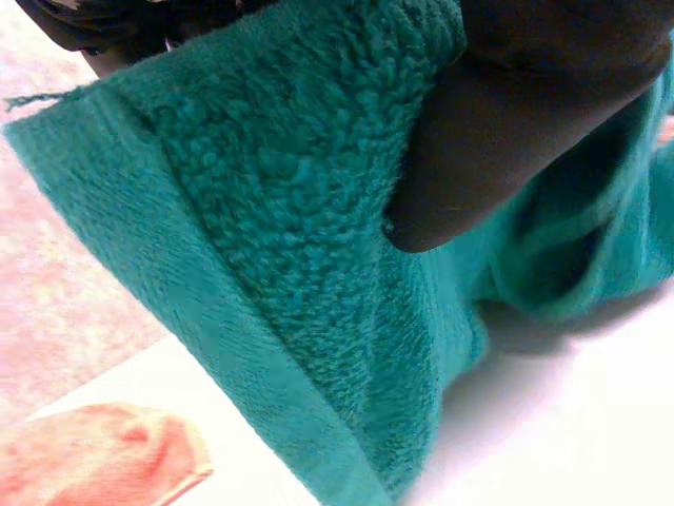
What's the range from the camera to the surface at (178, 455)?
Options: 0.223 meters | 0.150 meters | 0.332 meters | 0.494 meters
0.332 meters
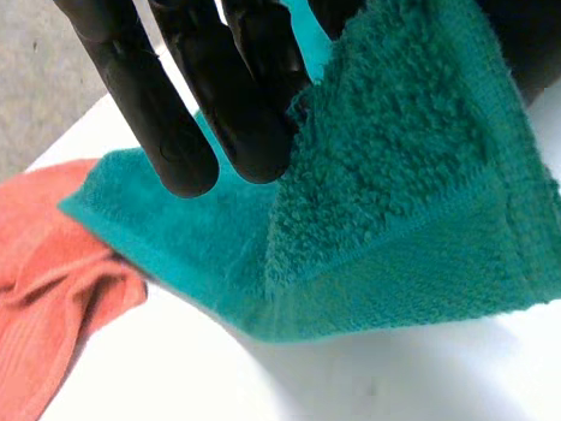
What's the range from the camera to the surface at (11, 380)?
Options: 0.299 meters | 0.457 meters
0.299 meters
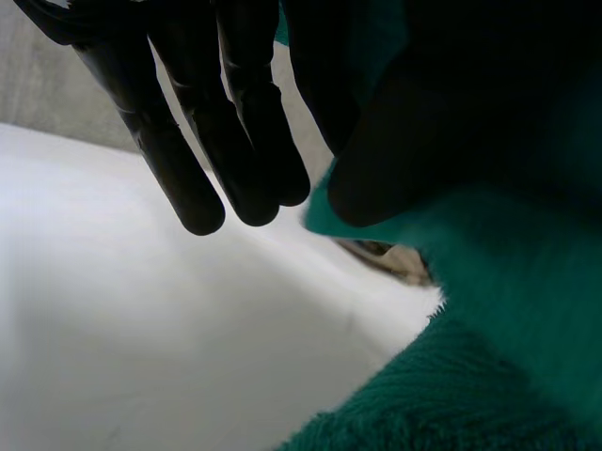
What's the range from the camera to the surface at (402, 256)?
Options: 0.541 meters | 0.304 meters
0.541 meters
